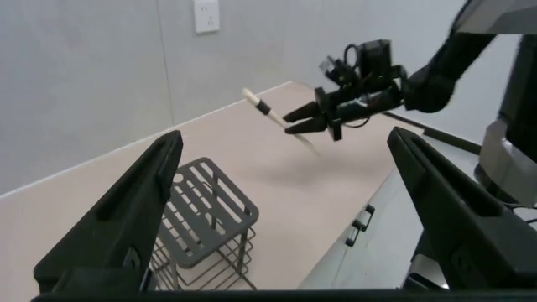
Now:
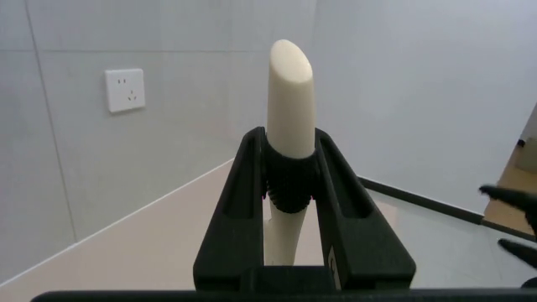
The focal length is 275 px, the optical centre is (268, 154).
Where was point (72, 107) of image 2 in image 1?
[173, 27]
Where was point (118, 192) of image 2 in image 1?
[199, 96]
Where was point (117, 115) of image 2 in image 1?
[200, 35]
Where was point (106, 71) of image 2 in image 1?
[194, 0]
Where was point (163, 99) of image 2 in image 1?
[232, 25]
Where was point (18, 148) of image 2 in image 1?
[144, 54]
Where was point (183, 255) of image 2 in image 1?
[244, 141]
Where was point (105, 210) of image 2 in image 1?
[191, 107]
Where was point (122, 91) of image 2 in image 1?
[204, 16]
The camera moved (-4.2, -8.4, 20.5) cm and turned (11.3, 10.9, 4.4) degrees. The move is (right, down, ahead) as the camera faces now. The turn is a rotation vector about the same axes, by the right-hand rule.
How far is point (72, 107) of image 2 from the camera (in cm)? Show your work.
Match in image 1: (173, 27)
Lens distortion: small
Without the rotation = (173, 27) rotated by (-11.3, -10.9, -4.4) degrees = (111, 90)
Shift in x = 111 - 72 = 39 px
Pixels from centre = 111 - 268 = -157 px
Depth = (focal length * move right - pixels from centre * move ahead) / shift = (275 * (-4.2) - (-157) * 20.5) / 39 = (-1155 - (-3218.5)) / 39 = 2063.5 / 39 = 52.9 cm
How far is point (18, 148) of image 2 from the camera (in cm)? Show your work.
Match in image 1: (144, 54)
Lens distortion: small
Without the rotation = (144, 54) rotated by (-11.3, -10.9, -4.4) degrees = (77, 117)
Shift in x = 77 - 18 = 59 px
Pixels from centre = 77 - 268 = -191 px
Depth = (focal length * move right - pixels from centre * move ahead) / shift = (275 * (-4.2) - (-191) * 20.5) / 59 = (-1155 - (-3915.5)) / 59 = 2760.5 / 59 = 46.8 cm
